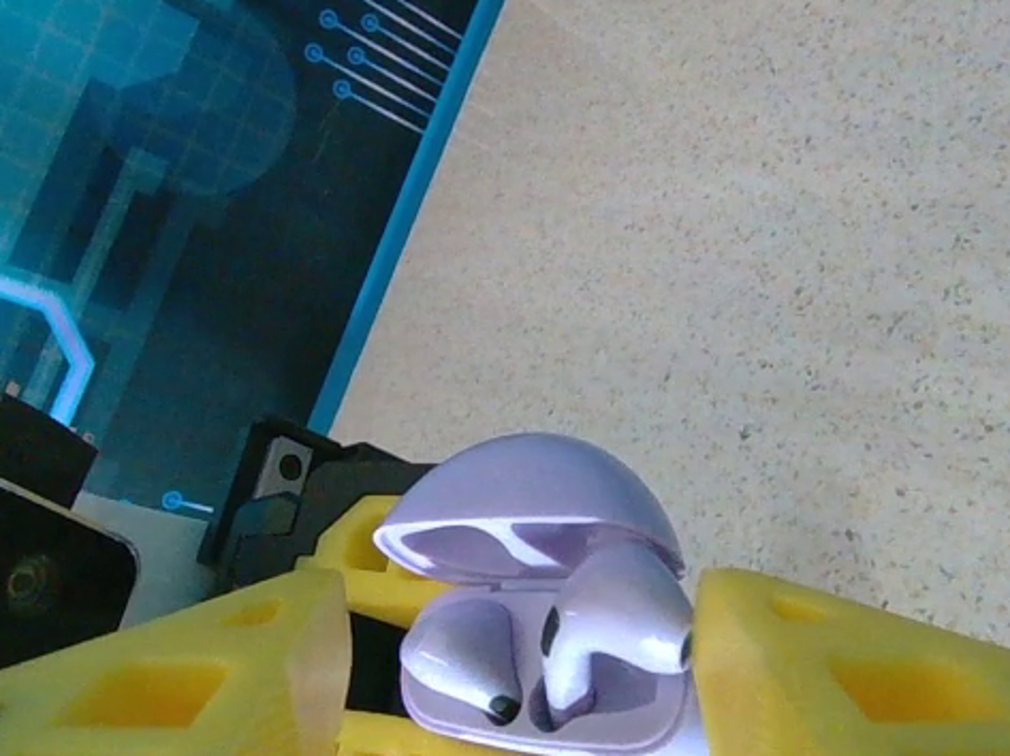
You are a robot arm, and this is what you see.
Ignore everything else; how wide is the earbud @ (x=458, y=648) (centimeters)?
1.6

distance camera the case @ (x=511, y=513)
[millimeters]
109

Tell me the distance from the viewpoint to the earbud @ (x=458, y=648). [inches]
4.3

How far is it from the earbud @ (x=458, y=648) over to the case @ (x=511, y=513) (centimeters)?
2.0

